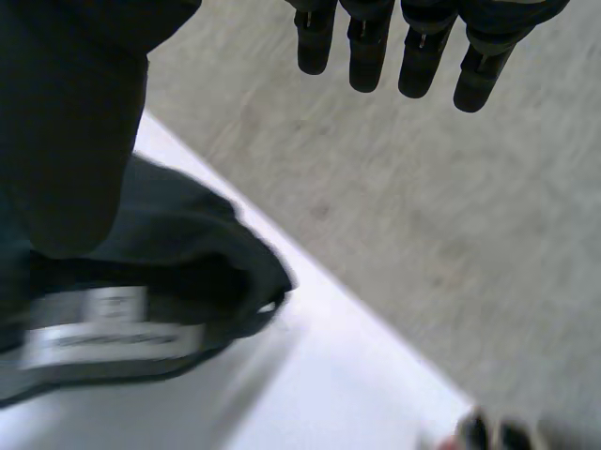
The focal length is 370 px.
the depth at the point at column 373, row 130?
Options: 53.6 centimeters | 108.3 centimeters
53.6 centimeters
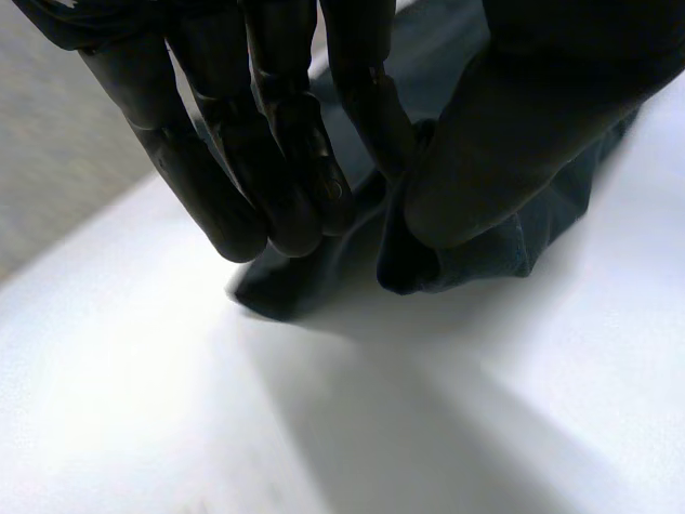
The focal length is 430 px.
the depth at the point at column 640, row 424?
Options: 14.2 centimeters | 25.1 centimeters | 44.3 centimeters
25.1 centimeters
